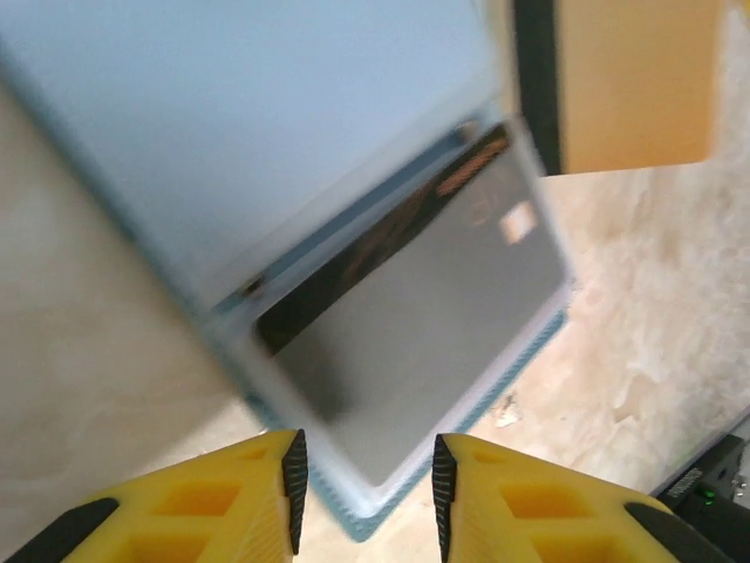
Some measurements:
If the gripper moves 2.2 cm in the direction it points, is it still short of the dark card at <387, 241>, or not? True or false?
=> true
How far do I shift left or right to line up with the grey card at <434, 317>? (Unit: cm) Use signs: + is right.
=> 1.6
Depth to the grey card at <434, 317>, please. (Unit: cm)
=> 12.1
In tool terms, how much left/right and up/down until the tool tip points at the dark card at <387, 241>? (Unit: cm) Use signs: + is right and up.
=> (0.4, 3.4)
